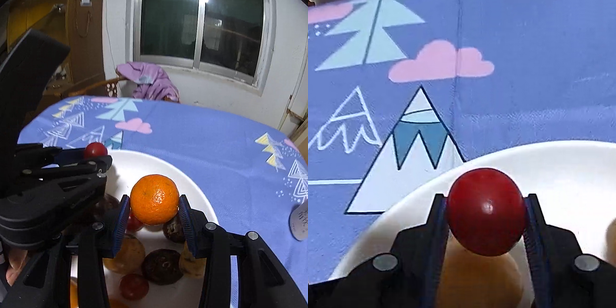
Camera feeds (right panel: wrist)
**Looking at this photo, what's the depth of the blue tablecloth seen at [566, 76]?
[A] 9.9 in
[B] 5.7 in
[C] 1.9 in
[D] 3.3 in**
A

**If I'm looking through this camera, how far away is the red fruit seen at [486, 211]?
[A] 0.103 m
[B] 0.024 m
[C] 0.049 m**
A

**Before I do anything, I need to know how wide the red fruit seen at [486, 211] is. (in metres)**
0.028 m

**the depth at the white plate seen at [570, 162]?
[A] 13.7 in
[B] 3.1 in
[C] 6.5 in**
C

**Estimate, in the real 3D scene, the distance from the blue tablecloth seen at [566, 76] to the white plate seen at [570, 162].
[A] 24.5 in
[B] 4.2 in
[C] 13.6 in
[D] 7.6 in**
B

